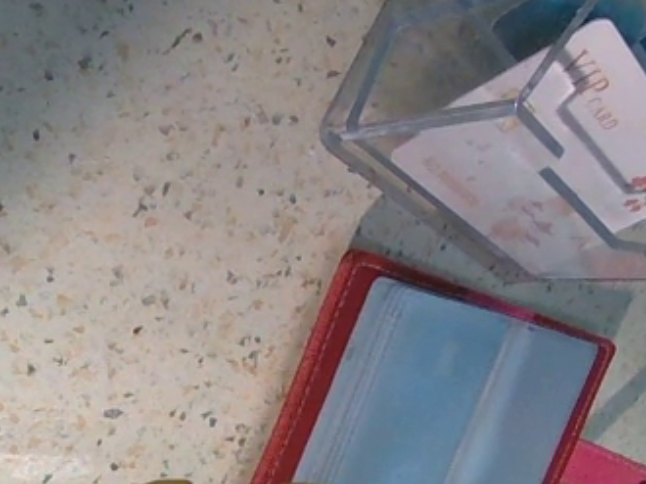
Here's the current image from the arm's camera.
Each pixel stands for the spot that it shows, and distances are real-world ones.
Question: How far is the spot at (167, 296) from the spot at (598, 457)?
Answer: 21.8 centimeters

Question: How far is the spot at (55, 147) from the spot at (167, 116)?
Answer: 2.5 centimeters

Question: How far is the spot at (233, 457) from the spot at (492, 375)?
Answer: 9.5 centimeters

